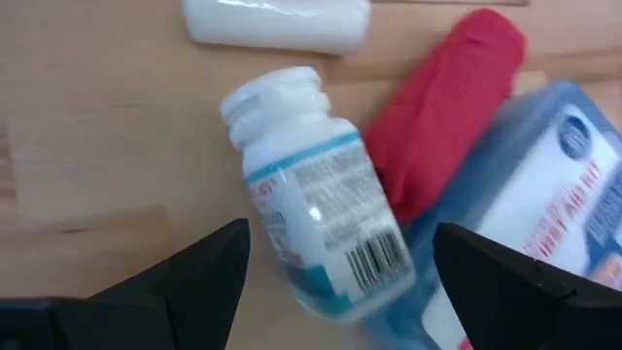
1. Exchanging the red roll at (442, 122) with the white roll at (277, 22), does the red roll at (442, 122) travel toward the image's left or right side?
left
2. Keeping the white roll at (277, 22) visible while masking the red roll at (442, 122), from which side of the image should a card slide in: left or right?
right
